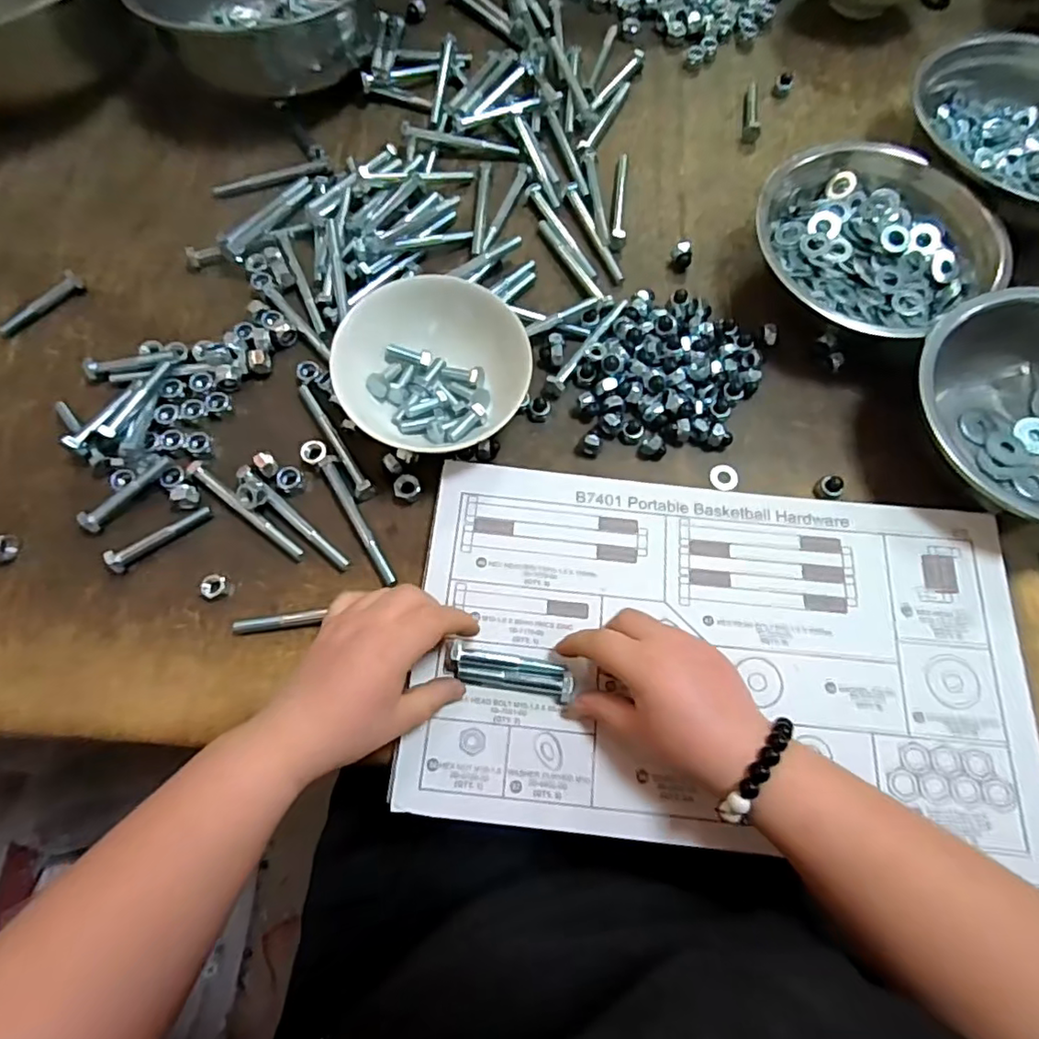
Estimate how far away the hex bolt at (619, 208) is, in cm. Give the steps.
Edges: (621, 155), (618, 251)
Actual size ≈ 8.5 cm
Size in the image = √((621 - 618)² + (251 - 155)²) = 96 px
Focal length ≈ 590 px
Distance = focal length · actual size / size in the image = 590 · 8.5 / 96 = 52.2 cm
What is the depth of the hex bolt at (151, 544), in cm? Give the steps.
Edges: (106, 567), (213, 517)
Actual size ≈ 8.1 cm
Size in the image = √((213 - 106)² + (567 - 517)²) = 118 px
Distance = focal length · actual size / size in the image = 590 · 8.1 / 118 = 40.5 cm
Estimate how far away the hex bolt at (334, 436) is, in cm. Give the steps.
Edges: (299, 385), (368, 497)
Actual size ≈ 9.7 cm
Size in the image = √((368 - 299)² + (497 - 385)²) = 132 px
Distance = focal length · actual size / size in the image = 590 · 9.7 / 132 = 43.4 cm
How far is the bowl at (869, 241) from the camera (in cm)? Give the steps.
Edges: (756, 240), (1010, 240)
Actual size ≈ 20.2 cm
Size in the image = 1010 - 756 = 254 px
Distance = focal length · actual size / size in the image = 590 · 20.2 / 254 = 46.9 cm
